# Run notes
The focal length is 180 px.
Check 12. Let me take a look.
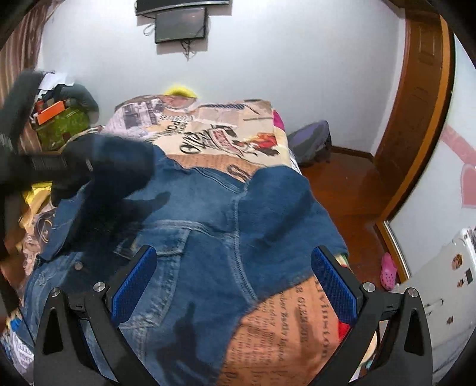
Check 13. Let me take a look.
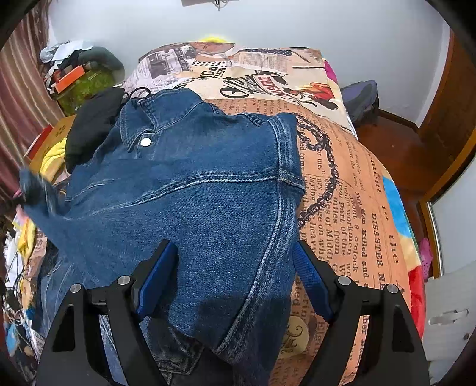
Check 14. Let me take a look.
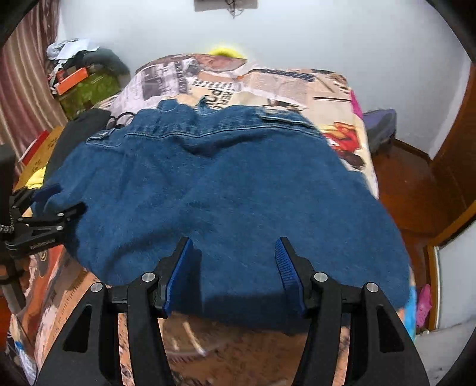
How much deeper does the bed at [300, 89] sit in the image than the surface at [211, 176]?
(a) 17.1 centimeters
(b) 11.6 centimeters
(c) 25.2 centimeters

c

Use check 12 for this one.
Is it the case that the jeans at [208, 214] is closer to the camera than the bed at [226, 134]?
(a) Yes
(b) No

a

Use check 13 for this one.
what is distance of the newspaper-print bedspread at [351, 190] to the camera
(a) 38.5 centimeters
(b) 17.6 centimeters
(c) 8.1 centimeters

b

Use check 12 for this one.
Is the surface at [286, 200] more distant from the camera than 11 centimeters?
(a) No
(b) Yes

b

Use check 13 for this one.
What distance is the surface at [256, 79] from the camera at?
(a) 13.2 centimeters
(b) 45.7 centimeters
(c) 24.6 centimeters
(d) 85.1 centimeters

b

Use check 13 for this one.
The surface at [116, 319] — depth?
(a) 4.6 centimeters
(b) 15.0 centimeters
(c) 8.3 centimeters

a

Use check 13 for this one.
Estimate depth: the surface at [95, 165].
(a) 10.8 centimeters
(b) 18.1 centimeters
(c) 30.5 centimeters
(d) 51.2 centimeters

c

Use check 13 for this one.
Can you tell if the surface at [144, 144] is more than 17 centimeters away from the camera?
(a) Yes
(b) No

a

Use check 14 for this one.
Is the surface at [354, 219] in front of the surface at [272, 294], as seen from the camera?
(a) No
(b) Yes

a

